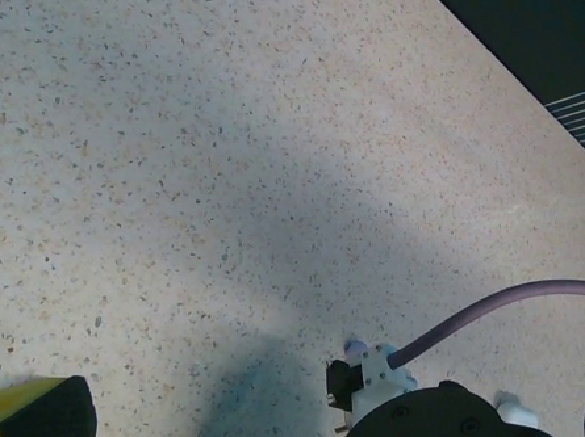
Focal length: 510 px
### Order the surface at (412, 37) and the surface at (271, 177) by distance to the camera: which is closest?
The surface at (271, 177).

### How far back from the lens is the surface at (117, 248)?
29.2 cm.

### please estimate depth for the surface at (370, 159)
43.2 cm.

### between the surface at (498, 377) and the surface at (550, 227) which is further from camera
The surface at (550, 227).

### How much is the distance from the surface at (412, 37) to the surface at (498, 377)?
35.5 cm.

### Compute the depth of the surface at (337, 387) in camera coordinates.
26.4 cm.

